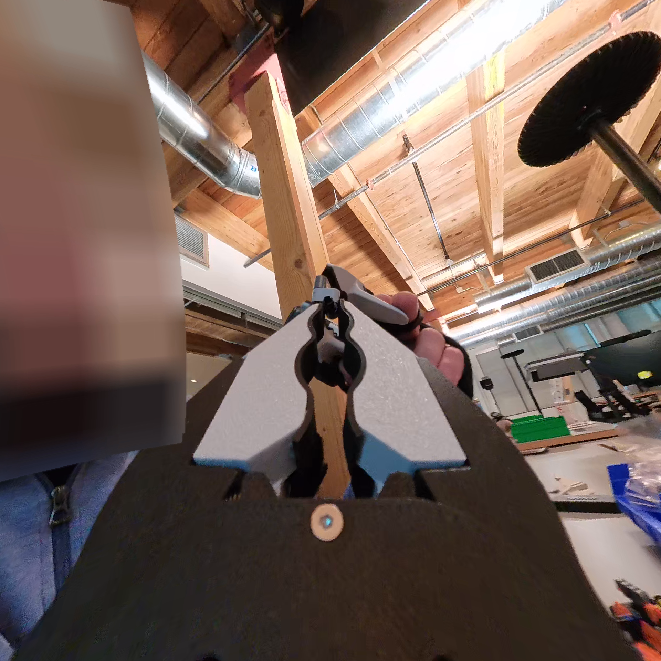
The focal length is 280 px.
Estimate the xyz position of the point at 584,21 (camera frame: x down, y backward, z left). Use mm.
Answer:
(-2286, -2050, -1876)

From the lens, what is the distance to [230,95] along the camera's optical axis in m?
1.664

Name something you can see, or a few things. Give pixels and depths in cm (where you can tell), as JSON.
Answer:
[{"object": "blue plastic bag", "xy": [636, 497], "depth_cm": 45.0}, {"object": "green bin", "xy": [540, 427], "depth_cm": 164.2}, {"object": "lego assembly", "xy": [326, 322]}, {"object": "worktop", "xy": [590, 468], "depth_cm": 94.8}]

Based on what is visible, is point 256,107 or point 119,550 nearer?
point 119,550

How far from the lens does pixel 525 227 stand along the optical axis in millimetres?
4274

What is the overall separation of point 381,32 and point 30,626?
166.8cm

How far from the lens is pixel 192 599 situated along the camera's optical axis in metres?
0.041

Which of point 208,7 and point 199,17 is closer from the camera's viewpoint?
point 208,7

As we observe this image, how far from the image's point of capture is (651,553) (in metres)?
0.423

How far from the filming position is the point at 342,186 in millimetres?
2457

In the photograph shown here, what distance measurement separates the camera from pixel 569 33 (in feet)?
6.898

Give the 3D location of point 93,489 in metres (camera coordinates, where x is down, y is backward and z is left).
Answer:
(0.151, -0.264, 0.225)

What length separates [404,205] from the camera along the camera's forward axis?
3355 mm

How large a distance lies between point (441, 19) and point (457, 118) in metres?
0.759

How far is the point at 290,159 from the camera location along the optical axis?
125.8 centimetres

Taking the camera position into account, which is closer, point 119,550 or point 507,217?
point 119,550

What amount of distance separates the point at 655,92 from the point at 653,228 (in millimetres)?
2330

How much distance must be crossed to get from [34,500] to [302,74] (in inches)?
66.94
